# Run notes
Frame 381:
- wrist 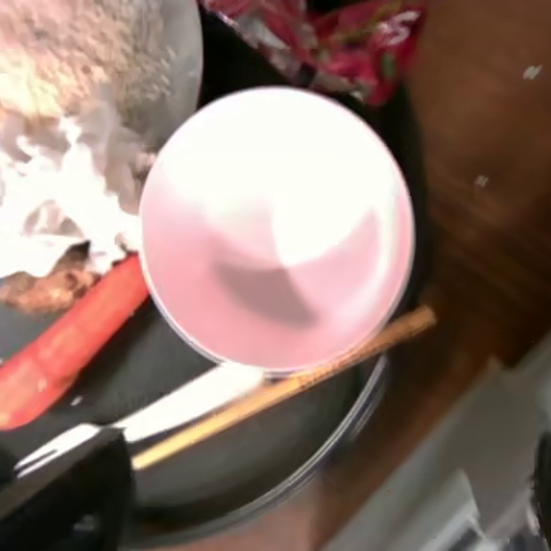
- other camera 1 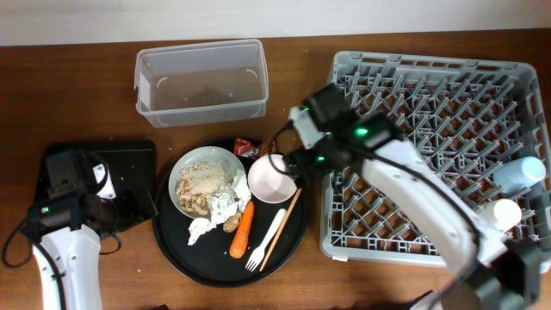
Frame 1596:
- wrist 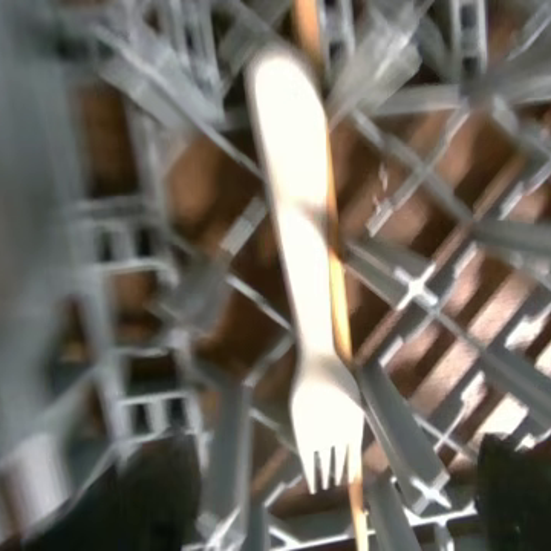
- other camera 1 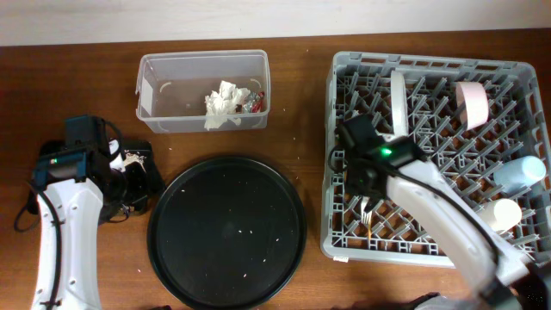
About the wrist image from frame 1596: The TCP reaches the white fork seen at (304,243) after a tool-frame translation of 11 millimeters left, 9 millimeters up and 88 millimeters forward.
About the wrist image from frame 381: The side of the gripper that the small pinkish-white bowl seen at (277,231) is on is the left.
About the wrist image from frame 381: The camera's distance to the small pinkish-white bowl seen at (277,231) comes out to 241 millimeters.
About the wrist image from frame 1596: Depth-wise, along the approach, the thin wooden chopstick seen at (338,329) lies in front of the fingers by 85 millimeters.
